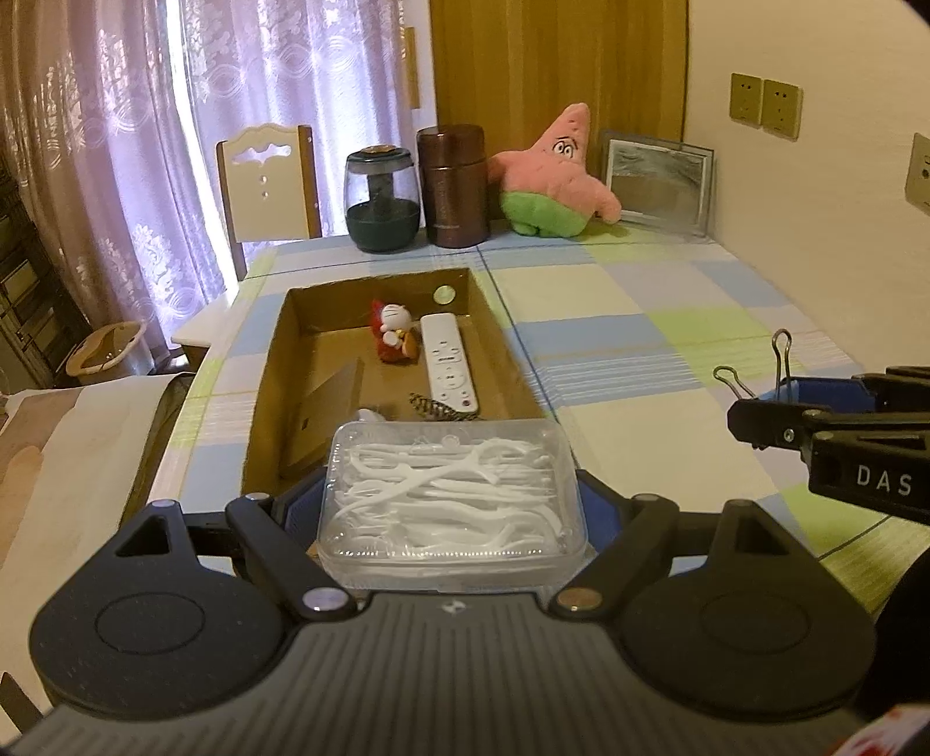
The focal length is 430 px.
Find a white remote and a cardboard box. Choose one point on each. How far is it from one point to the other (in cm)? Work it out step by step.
White remote: pixel (447, 366), depth: about 42.6 cm
Cardboard box: pixel (321, 332), depth: about 50.2 cm
Offset in the image plane: about 15.7 cm
Depth offset = 50.2 - 42.6 = 7.6 cm
Distance = sqrt(offset in the image plane^2 + depth offset^2) = sqrt(15.7^2 + 7.6^2) = 17.4 cm
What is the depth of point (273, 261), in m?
0.690
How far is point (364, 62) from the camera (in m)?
1.196
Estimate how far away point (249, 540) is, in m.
0.074
